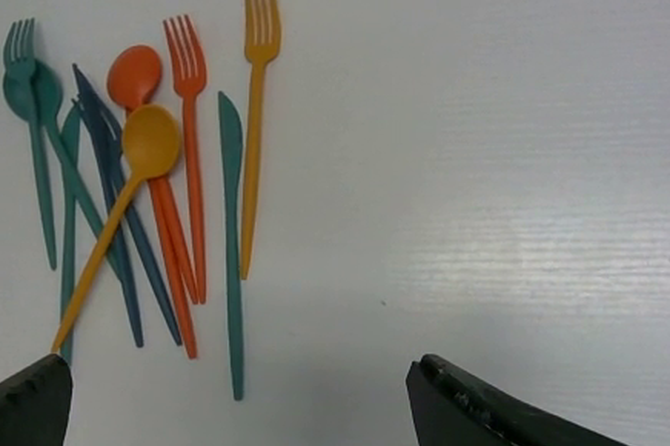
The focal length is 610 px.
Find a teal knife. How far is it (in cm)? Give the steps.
Location: (232, 237)
Edges: (229, 98), (242, 398)
Span in the image = sqrt((242 - 229)^2 + (398 - 98)^2) = 300 px
Actual span: about 18.2 cm
Depth = focal length * actual span / span in the image = 610 * 18.2 / 300 = 37.0 cm
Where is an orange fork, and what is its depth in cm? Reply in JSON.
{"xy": [186, 45], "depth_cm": 38.2}
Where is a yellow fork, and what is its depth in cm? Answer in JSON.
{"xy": [262, 6], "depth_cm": 36.4}
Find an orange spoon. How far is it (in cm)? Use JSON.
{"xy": [135, 71], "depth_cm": 38.5}
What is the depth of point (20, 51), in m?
0.41
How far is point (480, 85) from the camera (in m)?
0.32
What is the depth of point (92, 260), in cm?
38.4
